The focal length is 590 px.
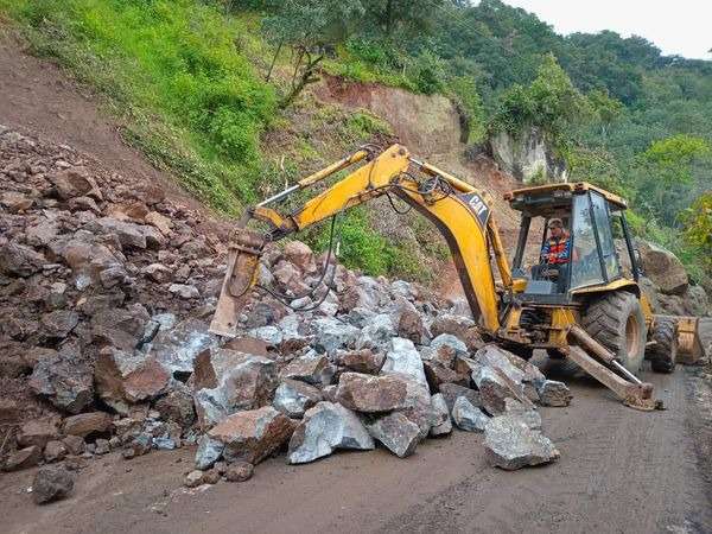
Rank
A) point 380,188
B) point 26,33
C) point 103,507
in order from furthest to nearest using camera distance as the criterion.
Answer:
point 26,33
point 380,188
point 103,507

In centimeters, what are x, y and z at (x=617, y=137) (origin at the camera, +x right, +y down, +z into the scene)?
(2030, -1008, 4581)

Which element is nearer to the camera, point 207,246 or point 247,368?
point 247,368

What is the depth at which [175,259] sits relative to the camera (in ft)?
20.2

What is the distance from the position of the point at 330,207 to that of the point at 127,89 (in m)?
7.19

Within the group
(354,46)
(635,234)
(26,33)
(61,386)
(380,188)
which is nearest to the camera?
(61,386)

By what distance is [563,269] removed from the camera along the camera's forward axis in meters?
6.48

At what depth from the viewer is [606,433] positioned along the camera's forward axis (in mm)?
4605

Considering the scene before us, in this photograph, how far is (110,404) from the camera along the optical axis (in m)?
4.06

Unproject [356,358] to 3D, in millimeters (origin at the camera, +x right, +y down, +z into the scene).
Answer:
(4, 695, 4461)

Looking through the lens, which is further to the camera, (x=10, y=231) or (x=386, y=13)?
(x=386, y=13)

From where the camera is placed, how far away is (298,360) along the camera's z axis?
468 centimetres

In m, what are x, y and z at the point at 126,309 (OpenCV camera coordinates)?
(-1.97, 0.36, 5.07)

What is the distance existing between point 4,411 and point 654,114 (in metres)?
56.0

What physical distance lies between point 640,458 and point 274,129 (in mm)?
10351

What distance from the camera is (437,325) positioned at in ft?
20.0

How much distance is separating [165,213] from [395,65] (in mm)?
14406

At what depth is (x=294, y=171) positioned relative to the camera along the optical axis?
1173 centimetres

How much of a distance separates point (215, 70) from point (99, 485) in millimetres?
10693

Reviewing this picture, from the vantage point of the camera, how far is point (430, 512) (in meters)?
3.20

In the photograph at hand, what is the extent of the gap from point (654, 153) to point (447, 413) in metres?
36.4

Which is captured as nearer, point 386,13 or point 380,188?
point 380,188

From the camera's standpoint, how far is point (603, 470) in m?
3.86
